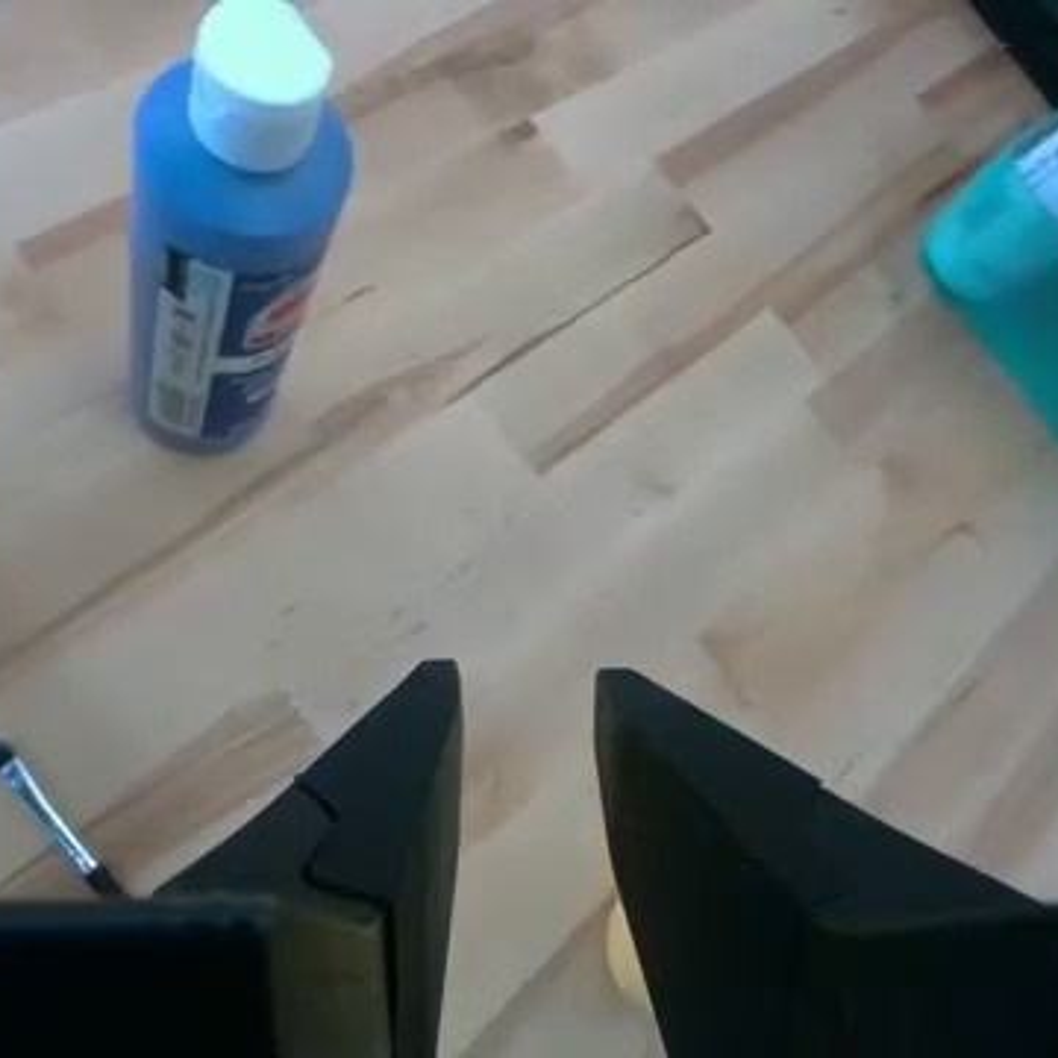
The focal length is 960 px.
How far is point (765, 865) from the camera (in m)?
0.06
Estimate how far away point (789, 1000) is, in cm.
6.1
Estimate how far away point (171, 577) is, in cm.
31.5
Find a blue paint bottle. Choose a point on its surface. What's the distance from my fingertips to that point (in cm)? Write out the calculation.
Where the fingertips would meet: pixel (532, 704), depth ≈ 11.0 cm
Blue paint bottle: pixel (230, 251), depth ≈ 22.0 cm
Forward = object depth − fingertip depth = 22.0 − 11.0 = 11.0 cm
Right of the fingertips ≈ -5.9 cm
Down from the fingertips ≈ -8.5 cm
Total distance = √(forward² + right² + down²) = √(11.0² + (-5.9)² + (-8.5)²) = 15.1 cm
